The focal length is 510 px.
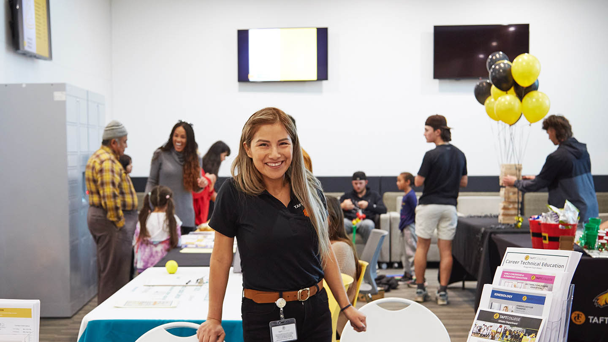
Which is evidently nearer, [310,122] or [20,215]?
[20,215]

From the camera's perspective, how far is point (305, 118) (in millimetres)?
6789

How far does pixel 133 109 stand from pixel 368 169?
320cm

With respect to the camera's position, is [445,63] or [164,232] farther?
[445,63]

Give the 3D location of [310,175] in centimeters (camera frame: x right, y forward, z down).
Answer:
(2, 178, 2)

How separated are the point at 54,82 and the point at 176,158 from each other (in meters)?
1.78

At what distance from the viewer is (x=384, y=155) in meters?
6.76

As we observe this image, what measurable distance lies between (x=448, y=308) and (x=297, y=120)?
343cm

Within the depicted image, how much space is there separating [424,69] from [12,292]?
518 centimetres

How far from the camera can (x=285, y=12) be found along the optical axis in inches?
263

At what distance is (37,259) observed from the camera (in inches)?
159

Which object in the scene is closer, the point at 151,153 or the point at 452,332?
the point at 452,332

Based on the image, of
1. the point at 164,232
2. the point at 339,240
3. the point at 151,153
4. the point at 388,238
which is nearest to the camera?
the point at 339,240

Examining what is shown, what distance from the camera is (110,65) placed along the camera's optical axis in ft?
22.0

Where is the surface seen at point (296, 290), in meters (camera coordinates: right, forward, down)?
(-0.02, 1.54, 0.36)

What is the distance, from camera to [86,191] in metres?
4.39

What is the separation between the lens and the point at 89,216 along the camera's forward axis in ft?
12.6

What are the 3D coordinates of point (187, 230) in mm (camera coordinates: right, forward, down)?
(-996, 4391, 510)

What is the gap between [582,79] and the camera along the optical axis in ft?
21.7

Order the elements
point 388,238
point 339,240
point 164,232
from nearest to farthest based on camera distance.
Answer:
point 339,240 < point 164,232 < point 388,238

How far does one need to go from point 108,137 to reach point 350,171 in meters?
3.64

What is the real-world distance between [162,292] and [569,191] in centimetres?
280

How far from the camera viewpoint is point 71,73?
5562mm
